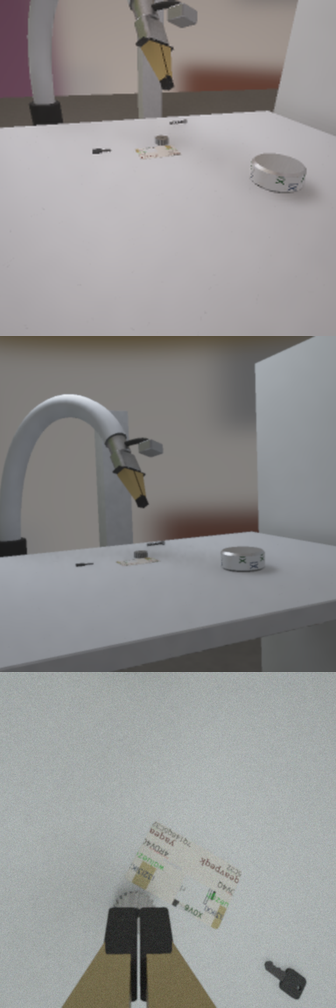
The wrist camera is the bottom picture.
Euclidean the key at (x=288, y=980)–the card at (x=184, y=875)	0.12 m
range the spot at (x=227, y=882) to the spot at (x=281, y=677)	0.22 m
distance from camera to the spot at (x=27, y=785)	0.23 m
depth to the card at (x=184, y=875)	0.25 m
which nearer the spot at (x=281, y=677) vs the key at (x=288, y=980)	The key at (x=288, y=980)
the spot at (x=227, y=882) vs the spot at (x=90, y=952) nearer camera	The spot at (x=90, y=952)
